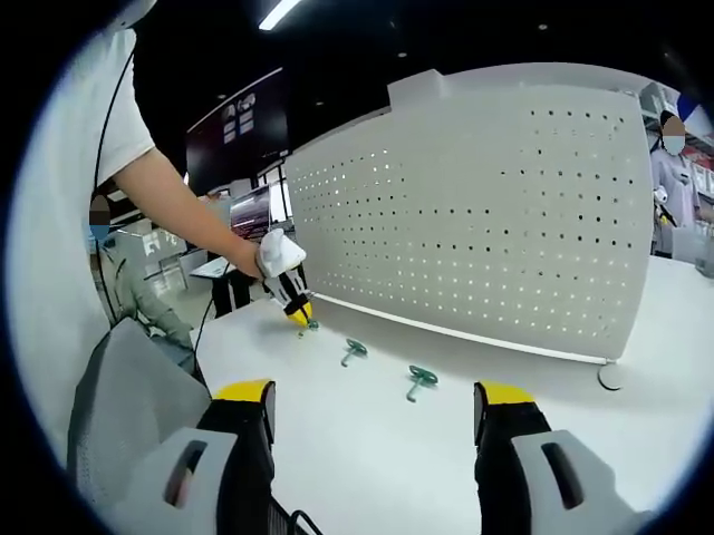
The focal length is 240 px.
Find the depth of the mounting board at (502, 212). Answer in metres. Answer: Roughly 0.262 m.
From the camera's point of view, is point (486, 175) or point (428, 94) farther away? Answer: It's point (428, 94).
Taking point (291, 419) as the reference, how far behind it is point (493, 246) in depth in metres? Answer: Estimated 0.042 m.
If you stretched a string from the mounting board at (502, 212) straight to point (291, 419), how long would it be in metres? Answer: Estimated: 0.375 m.
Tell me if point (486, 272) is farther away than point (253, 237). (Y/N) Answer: N
